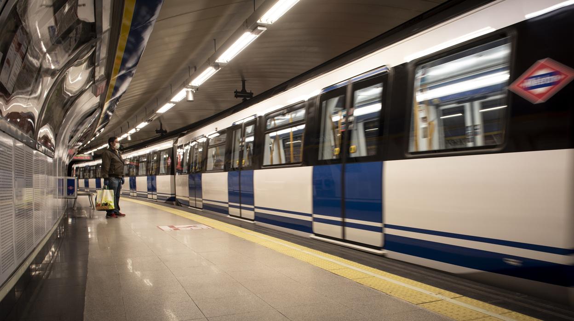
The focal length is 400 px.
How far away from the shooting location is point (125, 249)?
5.56 meters

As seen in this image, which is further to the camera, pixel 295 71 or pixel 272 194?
pixel 295 71

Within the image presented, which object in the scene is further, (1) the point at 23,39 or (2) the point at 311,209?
(2) the point at 311,209

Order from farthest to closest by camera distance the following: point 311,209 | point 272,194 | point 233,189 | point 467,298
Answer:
1. point 233,189
2. point 272,194
3. point 311,209
4. point 467,298

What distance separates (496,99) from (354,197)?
2.11m

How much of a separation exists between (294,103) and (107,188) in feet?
19.7

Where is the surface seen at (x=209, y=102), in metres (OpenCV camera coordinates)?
(-3.28, -2.43, 16.78)

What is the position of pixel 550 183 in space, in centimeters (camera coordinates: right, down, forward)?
(189, 16, 287)

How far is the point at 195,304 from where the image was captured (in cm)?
326

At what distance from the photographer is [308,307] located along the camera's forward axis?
3156 millimetres

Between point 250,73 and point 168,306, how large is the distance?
9852 mm

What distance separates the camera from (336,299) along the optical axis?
335 cm

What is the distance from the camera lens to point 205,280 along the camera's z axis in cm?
398

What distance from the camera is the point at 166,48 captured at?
31.6ft

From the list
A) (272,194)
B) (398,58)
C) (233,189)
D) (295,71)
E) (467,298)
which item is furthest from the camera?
(295,71)

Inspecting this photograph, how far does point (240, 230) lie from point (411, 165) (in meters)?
4.11

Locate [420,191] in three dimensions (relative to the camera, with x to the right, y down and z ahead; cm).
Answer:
(133, 31, 398)

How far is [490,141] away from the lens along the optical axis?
3.34 m

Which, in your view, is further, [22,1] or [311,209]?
[311,209]

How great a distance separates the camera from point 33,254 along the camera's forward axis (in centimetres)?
483

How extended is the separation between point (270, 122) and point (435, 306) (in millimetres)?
5018

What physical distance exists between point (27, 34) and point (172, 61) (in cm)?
753

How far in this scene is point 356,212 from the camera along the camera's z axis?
195 inches
